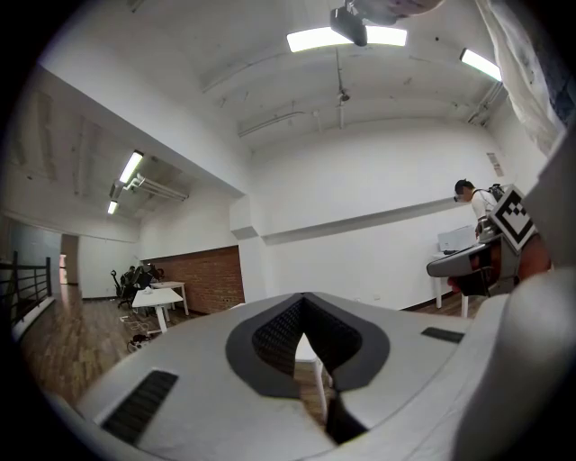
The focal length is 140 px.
| the spot at (179, 149) distance from lens (centimeters) | 95 |
| the spot at (299, 265) depth from viewpoint (centimeters) | 196 |
| depth of the spot at (346, 280) (centimeters) | 174 |
| depth to the spot at (237, 213) (centimeters) | 201 |
| straight-line distance the spot at (237, 213) to the spot at (299, 265) (centimeters) | 123 |
| far object the spot at (401, 205) vs the spot at (232, 212) | spot at (232, 212) |
| camera-to-spot at (410, 192) distance (centimeters) | 153 |
